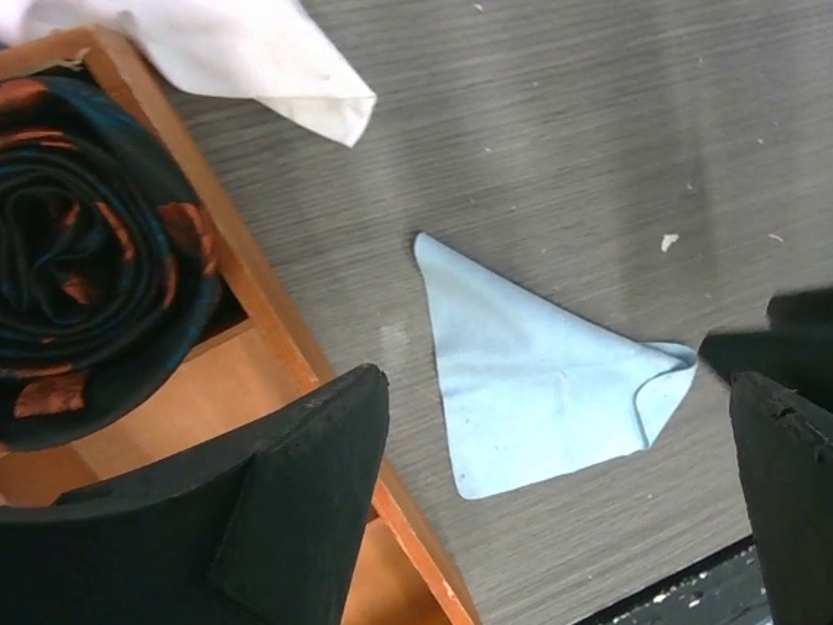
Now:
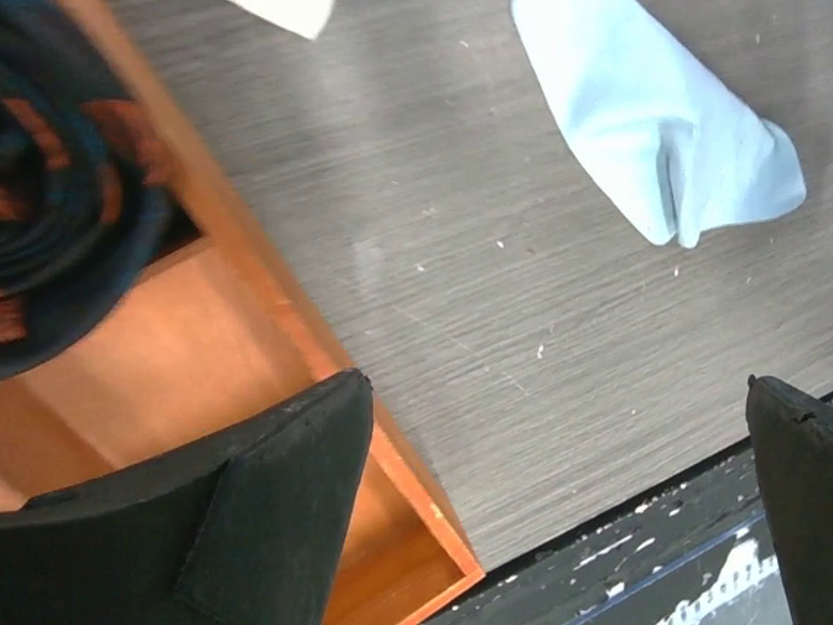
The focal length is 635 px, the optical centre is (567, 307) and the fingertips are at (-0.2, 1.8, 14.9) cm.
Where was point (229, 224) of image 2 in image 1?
[270, 308]
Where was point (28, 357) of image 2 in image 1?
[85, 425]
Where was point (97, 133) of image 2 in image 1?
[165, 231]
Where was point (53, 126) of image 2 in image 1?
[127, 225]
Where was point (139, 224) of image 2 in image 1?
[194, 307]
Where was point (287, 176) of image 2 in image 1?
[325, 266]
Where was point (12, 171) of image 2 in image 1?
[91, 262]
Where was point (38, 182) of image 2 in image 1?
[112, 271]
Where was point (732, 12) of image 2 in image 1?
[733, 119]
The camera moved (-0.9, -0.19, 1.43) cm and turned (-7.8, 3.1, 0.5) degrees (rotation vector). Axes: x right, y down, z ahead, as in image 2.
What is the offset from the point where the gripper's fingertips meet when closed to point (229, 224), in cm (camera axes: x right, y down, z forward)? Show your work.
In image 1: (270, 308)
Lens distortion: small
Corrected for the turn = (270, 308) rotated by (7.8, -3.1, -0.5) degrees = (224, 223)
Disparity in x = 224 - 229 = -5 px, too small to triangulate
Estimated depth ≈ 17.2 cm
Right of the camera ≈ -9.3 cm
Down from the camera ≈ -2.3 cm
From the fingertips = (right, down, depth) - fingertips = (-9.3, -2.3, 17.2) - (-0.2, 1.8, 14.9) = (-9.1, -4.1, 2.3) cm
Between the fingers? no
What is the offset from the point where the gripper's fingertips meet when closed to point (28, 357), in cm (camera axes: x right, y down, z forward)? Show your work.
In image 1: (85, 425)
Lens distortion: too large to triangulate
Estimated depth ≈ 14.7 cm
Right of the camera ≈ -12.7 cm
Down from the camera ≈ 1.2 cm
From the fingertips = (right, down, depth) - fingertips = (-12.7, 1.2, 14.7) - (-0.2, 1.8, 14.9) = (-12.5, -0.6, -0.2) cm
Between the fingers? no
